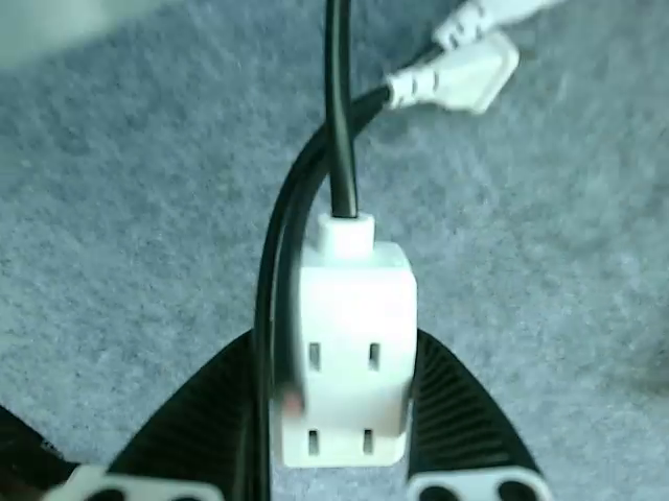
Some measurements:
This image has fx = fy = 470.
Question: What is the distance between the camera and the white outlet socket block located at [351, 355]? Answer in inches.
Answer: It's roughly 4.2 inches from the lens.

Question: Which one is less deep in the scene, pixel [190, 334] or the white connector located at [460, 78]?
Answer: The white connector located at [460, 78] is in front.

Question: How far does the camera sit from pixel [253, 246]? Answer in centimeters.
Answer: 19.0 centimeters, roughly.

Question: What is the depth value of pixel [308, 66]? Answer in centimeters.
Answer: Approximately 15.8 centimeters.

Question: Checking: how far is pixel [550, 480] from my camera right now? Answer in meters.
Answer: It's 0.245 meters away.

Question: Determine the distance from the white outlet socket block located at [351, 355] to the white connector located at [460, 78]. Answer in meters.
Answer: About 0.090 meters apart.

